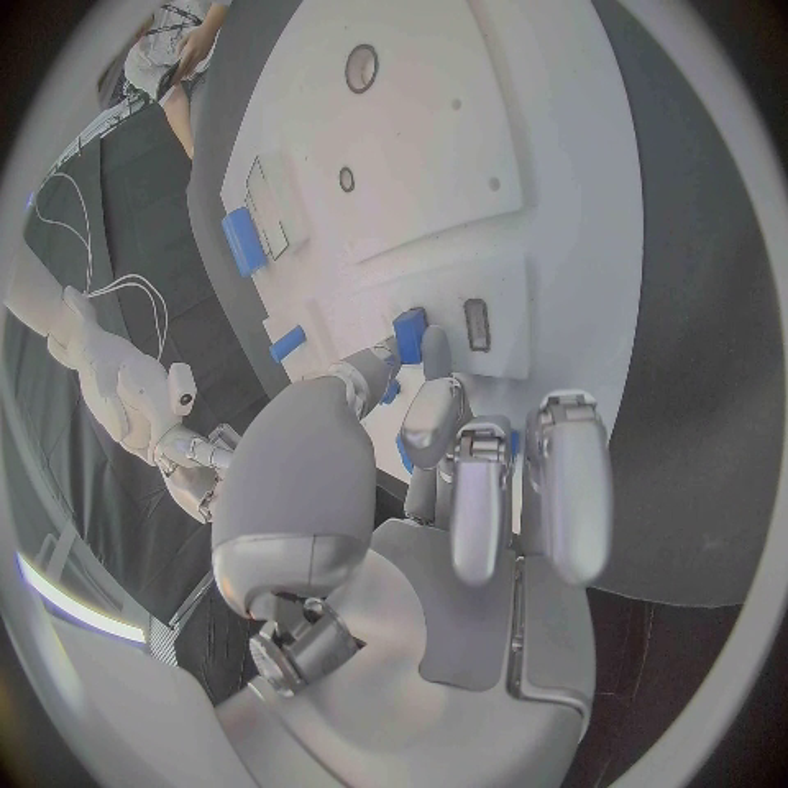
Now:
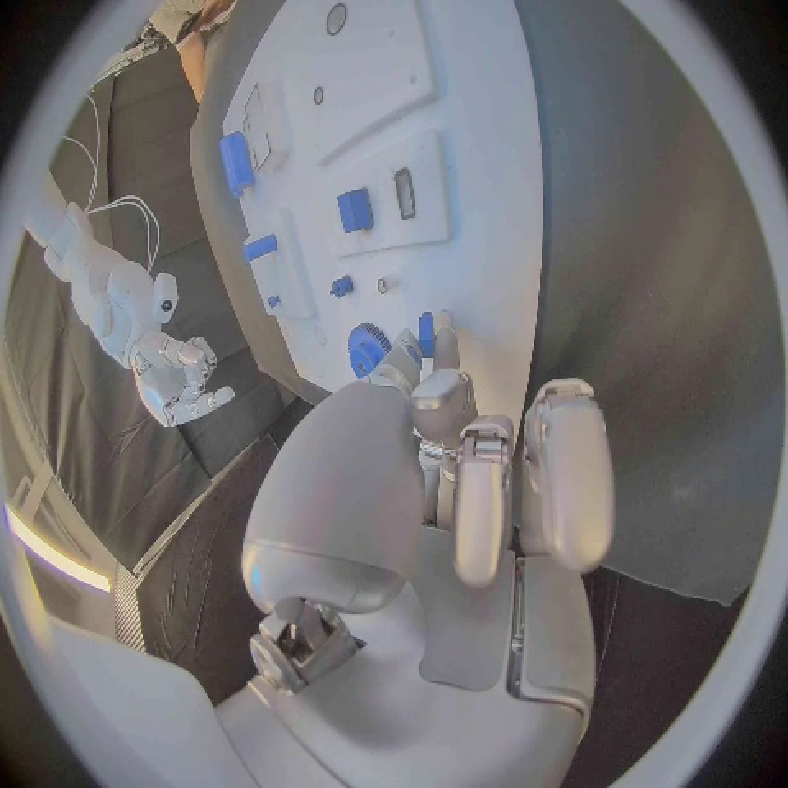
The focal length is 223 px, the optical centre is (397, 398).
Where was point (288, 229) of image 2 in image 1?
[317, 323]
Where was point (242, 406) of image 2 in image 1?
hidden
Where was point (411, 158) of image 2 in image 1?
[488, 289]
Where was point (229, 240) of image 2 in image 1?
[243, 311]
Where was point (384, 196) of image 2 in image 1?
[449, 321]
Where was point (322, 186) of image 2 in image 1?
[360, 288]
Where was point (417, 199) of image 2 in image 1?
[493, 333]
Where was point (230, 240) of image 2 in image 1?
[245, 312]
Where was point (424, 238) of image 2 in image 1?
[499, 374]
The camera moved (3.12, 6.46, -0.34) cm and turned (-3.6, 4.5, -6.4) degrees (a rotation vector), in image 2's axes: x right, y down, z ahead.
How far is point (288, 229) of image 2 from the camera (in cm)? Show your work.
Match in image 1: (317, 323)
Lens distortion: too large to triangulate
Depth ≈ 19.1 cm
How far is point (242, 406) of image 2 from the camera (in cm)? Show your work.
Match in image 1: hidden, so can't triangulate
Depth ≈ 103.7 cm
